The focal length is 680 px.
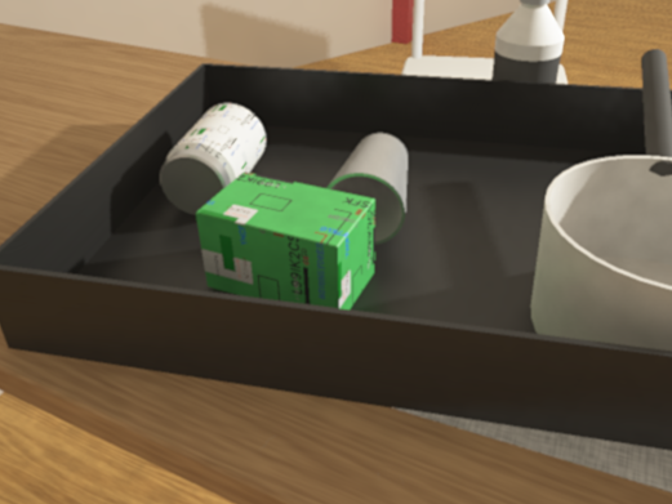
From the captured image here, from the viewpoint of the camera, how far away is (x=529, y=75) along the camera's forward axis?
70.1cm

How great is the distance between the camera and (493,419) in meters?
0.431

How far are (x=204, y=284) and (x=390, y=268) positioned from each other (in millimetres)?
153

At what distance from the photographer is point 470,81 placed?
71.2 cm

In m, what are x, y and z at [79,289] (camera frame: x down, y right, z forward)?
(0.024, -0.169, 0.446)

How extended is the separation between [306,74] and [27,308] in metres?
0.408

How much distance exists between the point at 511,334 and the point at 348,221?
15.3 centimetres

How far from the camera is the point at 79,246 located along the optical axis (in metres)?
0.565

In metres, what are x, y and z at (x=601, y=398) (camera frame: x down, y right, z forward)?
(0.086, 0.155, 0.401)

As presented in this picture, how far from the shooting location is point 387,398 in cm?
44.1

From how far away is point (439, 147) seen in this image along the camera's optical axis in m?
0.740

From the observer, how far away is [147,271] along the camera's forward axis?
1.861 ft

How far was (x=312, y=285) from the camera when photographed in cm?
49.7
